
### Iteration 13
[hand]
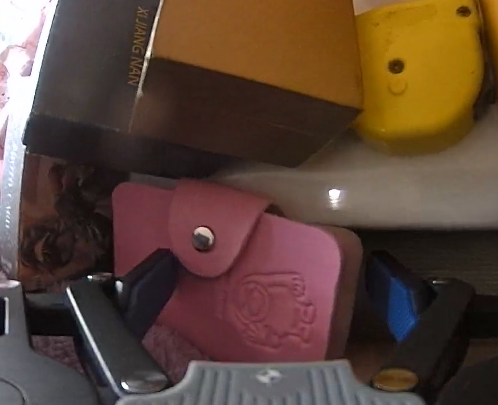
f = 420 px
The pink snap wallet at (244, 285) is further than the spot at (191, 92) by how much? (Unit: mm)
41
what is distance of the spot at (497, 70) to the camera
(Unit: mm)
104
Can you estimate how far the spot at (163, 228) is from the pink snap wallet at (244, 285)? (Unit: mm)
41

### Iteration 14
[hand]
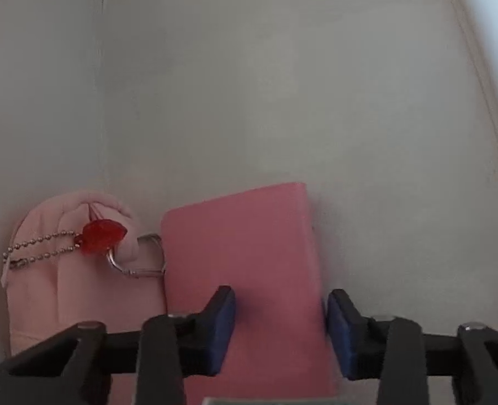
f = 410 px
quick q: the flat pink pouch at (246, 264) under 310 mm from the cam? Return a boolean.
true
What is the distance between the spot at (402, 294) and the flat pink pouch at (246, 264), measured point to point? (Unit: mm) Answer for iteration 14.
72

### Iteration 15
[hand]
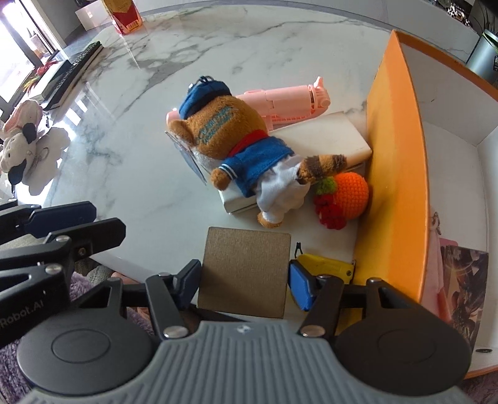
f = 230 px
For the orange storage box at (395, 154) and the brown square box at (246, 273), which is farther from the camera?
orange storage box
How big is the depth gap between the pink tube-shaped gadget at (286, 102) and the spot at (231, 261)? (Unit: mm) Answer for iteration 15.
92
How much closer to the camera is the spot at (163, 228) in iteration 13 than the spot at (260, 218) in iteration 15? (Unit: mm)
25

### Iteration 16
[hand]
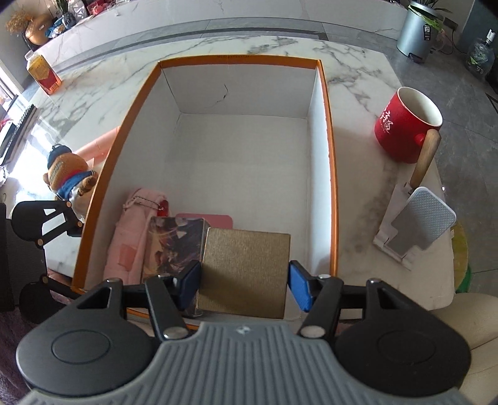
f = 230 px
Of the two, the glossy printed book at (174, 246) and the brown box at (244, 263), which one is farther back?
glossy printed book
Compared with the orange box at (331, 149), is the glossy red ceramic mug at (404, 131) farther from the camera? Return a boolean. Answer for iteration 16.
true
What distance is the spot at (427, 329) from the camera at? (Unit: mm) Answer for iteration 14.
161
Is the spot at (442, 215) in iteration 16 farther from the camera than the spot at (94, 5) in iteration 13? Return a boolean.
true
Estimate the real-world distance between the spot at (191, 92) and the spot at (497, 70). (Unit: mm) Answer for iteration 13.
88
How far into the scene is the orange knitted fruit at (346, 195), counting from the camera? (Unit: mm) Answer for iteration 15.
186
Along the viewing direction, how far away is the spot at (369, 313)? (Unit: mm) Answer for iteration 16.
60
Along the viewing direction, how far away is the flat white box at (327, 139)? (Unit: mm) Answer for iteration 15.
212
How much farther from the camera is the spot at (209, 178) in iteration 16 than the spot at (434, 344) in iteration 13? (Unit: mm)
251
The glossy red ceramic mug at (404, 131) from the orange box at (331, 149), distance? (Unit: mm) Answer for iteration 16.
165
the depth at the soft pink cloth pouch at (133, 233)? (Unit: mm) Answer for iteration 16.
207
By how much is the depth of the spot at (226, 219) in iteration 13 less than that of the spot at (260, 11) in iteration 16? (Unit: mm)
1046
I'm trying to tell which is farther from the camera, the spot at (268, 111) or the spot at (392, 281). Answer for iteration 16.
spot at (268, 111)
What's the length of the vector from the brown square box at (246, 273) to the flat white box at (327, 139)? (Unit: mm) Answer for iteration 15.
157
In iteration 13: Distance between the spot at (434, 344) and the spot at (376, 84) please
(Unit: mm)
86
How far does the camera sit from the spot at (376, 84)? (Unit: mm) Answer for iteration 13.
126
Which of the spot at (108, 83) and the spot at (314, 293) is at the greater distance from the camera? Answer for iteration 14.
spot at (108, 83)
